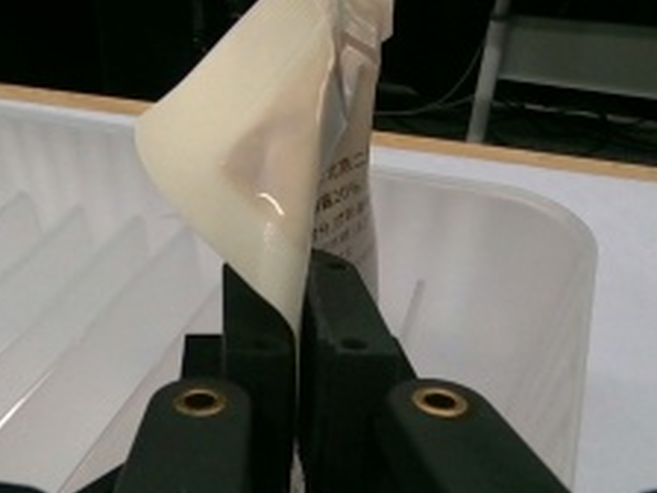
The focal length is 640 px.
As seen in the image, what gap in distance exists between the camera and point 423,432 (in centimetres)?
6.7

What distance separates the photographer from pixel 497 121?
206.6 centimetres

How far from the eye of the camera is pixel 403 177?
0.640ft

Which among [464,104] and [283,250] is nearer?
[283,250]

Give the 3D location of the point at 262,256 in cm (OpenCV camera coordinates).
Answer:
(-1.0, 0.2, 9.6)

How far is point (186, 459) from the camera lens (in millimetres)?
60

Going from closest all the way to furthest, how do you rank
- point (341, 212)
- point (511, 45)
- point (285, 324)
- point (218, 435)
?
point (218, 435) → point (285, 324) → point (341, 212) → point (511, 45)

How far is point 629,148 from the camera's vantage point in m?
1.953

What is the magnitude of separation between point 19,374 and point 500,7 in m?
1.520

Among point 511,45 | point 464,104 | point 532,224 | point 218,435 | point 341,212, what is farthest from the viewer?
point 464,104

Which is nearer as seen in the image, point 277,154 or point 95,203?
point 277,154

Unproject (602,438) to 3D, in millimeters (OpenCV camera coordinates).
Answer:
(93, 66, 232)

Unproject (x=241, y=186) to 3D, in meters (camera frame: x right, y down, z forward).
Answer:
(-0.014, -0.009, 0.098)

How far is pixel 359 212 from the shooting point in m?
0.122

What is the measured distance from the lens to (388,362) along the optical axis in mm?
79

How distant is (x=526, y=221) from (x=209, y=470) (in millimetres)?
142

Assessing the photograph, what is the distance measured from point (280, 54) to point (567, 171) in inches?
12.44

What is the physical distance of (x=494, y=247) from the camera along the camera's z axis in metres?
0.193

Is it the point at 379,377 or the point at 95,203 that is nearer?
the point at 379,377

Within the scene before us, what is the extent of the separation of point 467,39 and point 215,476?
1.754m

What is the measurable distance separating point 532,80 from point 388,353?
5.600 ft

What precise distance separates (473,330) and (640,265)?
156 millimetres

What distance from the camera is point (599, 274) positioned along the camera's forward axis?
1.011 ft
